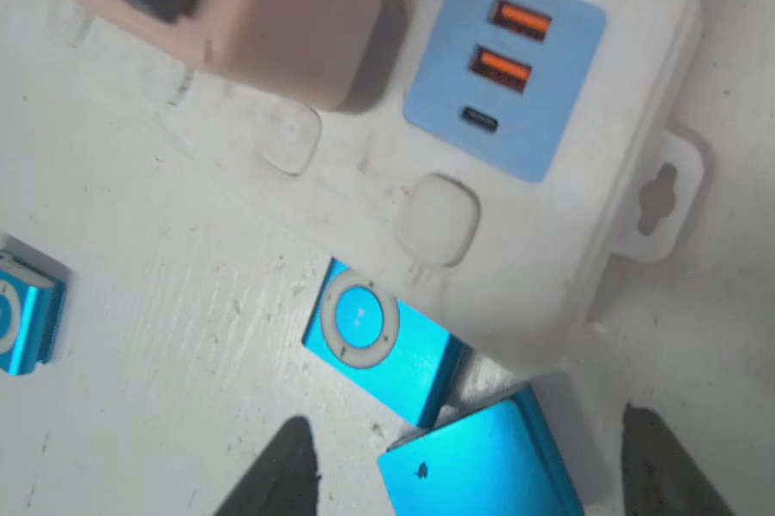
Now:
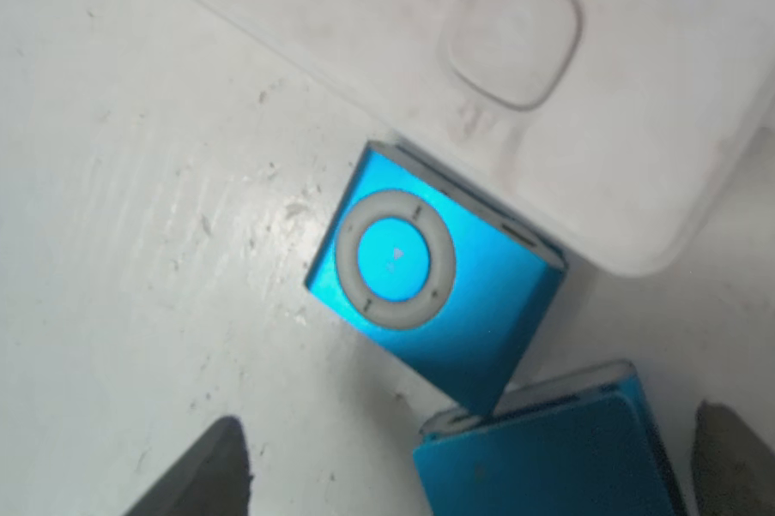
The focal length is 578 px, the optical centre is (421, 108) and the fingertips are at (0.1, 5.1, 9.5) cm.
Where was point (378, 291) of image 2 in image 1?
[350, 341]
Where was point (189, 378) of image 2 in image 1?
[226, 426]
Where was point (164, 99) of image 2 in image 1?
[206, 215]
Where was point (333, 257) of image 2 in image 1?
[320, 319]
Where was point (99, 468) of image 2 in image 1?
[161, 506]
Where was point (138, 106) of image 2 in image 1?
[189, 222]
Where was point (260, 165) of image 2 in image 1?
[273, 258]
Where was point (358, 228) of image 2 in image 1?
[335, 296]
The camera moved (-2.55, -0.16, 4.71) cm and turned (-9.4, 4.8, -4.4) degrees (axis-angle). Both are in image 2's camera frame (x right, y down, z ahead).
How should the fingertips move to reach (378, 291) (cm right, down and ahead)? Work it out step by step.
In image 1: (350, 341)
Lens distortion: small
With the camera's turn undone = (350, 341) rotated by (9.4, -4.8, 4.4) degrees = (291, 232)
Parallax in x = 291 - 378 = -87 px
Pixels from centre = 291 - 421 = -130 px
Depth = (focal length * move right - pixels from centre * move ahead) / parallax = (578 * (-2.55) - (-130) * 4.71) / (-87) = (-1473.9 - (-612.3)) / (-87) = -861.6 / (-87) = 9.9 cm
Right of the camera: about -0.7 cm
Down from the camera: about 2.9 cm
From the fingertips = (right, down, depth) - fingertips = (-0.7, 2.9, 9.9) - (0.1, 5.1, 9.5) = (-0.8, -2.2, 0.4) cm
Between the fingers? maybe
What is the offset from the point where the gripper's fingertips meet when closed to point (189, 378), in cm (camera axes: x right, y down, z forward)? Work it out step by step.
In image 1: (226, 426)
Lens distortion: small, but non-square pixels can throw off triangulation
Estimated depth: about 12.4 cm
Right of the camera: about -5.0 cm
Down from the camera: about 5.4 cm
From the fingertips = (right, down, depth) - fingertips = (-5.0, 5.4, 12.4) - (0.1, 5.1, 9.5) = (-5.1, 0.3, 2.9) cm
Between the fingers? no
